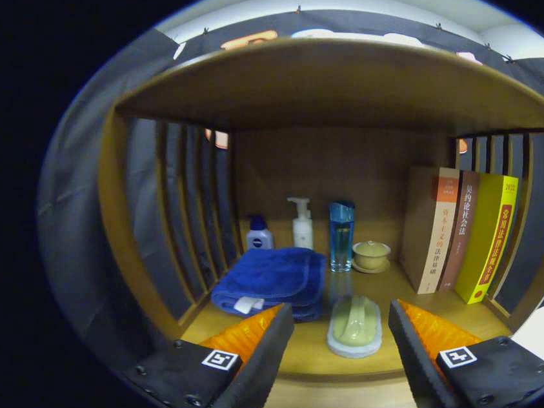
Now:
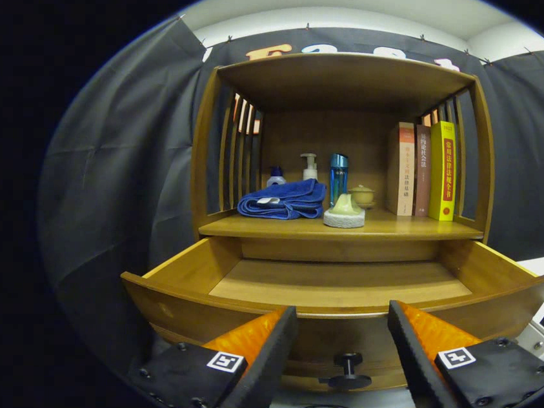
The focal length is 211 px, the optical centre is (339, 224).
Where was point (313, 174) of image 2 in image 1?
[307, 228]
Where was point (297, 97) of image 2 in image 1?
[275, 115]
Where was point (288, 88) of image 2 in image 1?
[254, 105]
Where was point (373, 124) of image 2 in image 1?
[391, 148]
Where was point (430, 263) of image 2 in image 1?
hidden
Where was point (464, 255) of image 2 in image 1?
hidden
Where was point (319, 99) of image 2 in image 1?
[311, 115]
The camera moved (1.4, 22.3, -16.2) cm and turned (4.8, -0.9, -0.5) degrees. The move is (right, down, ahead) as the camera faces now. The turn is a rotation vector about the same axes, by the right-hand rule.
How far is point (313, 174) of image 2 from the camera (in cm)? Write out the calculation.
In image 1: (307, 228)
Lens distortion: too large to triangulate
Depth by eye ≈ 63.3 cm
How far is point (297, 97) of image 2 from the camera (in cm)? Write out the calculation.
In image 1: (275, 115)
Lens distortion: too large to triangulate
Depth by eye ≈ 49.3 cm
